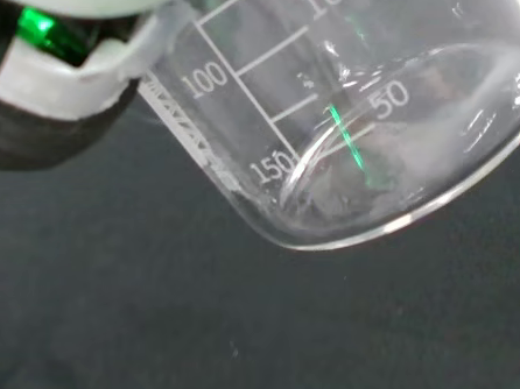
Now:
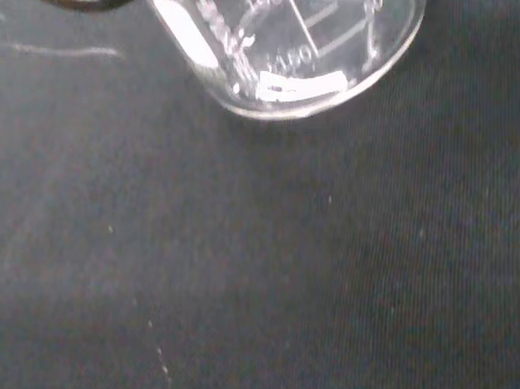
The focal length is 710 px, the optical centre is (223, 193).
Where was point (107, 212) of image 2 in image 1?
[185, 235]
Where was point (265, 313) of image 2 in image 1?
[303, 327]
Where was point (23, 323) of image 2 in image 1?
[118, 294]
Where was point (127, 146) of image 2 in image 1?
[198, 193]
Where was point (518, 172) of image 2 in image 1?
[459, 284]
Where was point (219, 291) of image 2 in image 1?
[272, 307]
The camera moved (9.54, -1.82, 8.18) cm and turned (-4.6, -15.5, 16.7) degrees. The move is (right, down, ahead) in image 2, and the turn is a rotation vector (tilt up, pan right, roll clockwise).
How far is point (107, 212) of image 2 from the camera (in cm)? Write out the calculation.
In image 1: (185, 235)
Lens distortion: small
Corrected for the turn = (185, 235) rotated by (4.6, 15.5, -16.7) degrees = (383, 160)
Disparity in x = 383 - 107 = 276 px
Pixels from centre = 383 - 223 = 160 px
Depth = (focal length * move right - pixels from centre * move ahead) / disparity = (710 * 9.54 - 160 * 8.18) / 276 = (6773.4 - 1308.8) / 276 = 5464.6 / 276 = 19.8 cm
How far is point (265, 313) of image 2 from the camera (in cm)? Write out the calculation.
In image 1: (303, 327)
Lens distortion: small
Corrected for the turn = (303, 327) rotated by (4.6, 15.5, -16.7) degrees = (534, 218)
Disparity in x = 534 - 265 = 269 px
Pixels from centre = 534 - 223 = 311 px
Depth = (focal length * move right - pixels from centre * move ahead) / disparity = (710 * 9.54 - 311 * 8.18) / 269 = (6773.4 - 2543.98) / 269 = 4229.42 / 269 = 15.7 cm
